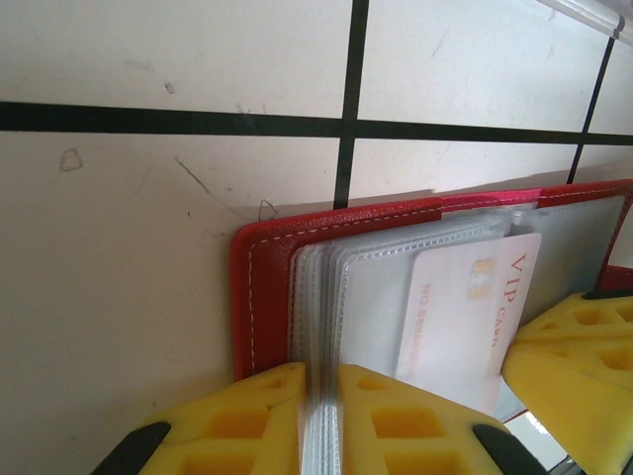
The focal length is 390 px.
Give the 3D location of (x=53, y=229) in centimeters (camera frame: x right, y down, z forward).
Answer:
(-4.1, -0.2, 6.1)

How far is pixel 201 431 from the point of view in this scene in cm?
6.4

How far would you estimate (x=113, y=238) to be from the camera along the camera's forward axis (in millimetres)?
66

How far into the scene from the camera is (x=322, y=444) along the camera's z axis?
0.096 meters

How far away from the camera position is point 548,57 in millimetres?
110

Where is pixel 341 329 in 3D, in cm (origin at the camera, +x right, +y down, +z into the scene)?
(0.6, 1.9, 8.6)

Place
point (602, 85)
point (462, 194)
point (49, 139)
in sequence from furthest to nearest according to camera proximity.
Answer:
point (602, 85), point (462, 194), point (49, 139)

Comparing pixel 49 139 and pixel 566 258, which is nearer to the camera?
pixel 49 139

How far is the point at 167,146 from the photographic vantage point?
66mm

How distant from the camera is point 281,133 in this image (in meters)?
0.076

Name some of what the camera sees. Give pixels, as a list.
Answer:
- clear sleeves [321,297]

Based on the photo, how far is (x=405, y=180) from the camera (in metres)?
0.097

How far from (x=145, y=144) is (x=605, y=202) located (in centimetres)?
15.3

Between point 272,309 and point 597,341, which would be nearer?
point 272,309

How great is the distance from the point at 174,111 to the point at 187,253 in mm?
26

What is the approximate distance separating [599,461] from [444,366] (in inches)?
1.94

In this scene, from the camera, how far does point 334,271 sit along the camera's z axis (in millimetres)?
81

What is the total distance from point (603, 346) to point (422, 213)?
0.239ft
